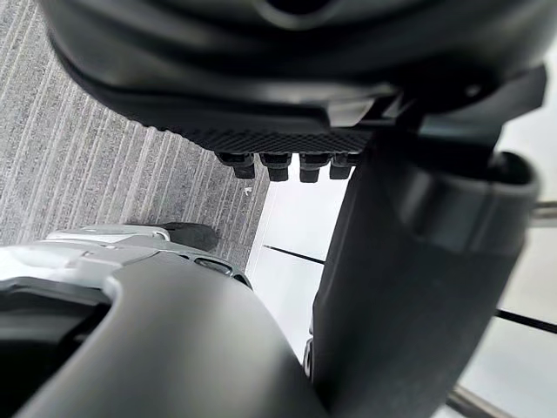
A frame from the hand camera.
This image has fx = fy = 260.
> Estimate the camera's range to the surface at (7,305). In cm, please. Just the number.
7.0
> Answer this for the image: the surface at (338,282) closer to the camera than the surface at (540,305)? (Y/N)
Y
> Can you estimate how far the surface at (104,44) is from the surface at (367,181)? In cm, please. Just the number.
5.7
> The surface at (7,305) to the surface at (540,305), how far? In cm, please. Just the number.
17.2
